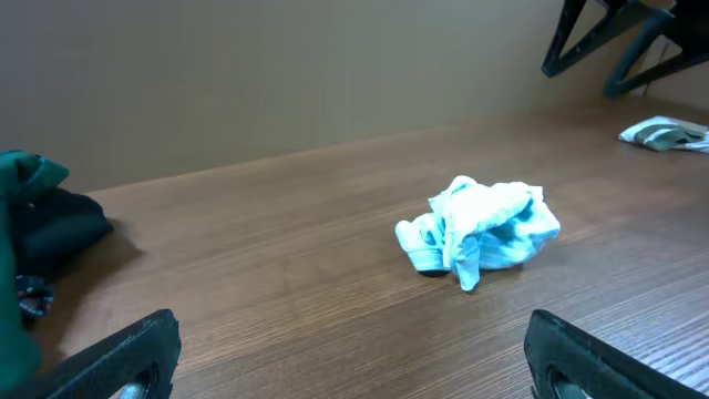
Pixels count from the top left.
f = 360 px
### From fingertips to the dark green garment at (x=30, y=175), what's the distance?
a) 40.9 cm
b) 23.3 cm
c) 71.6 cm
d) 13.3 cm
a

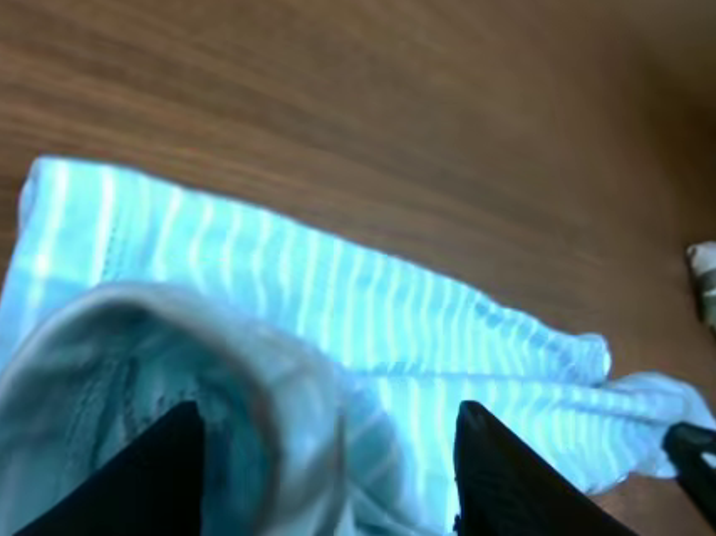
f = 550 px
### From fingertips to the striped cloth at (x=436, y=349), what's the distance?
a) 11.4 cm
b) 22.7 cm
a

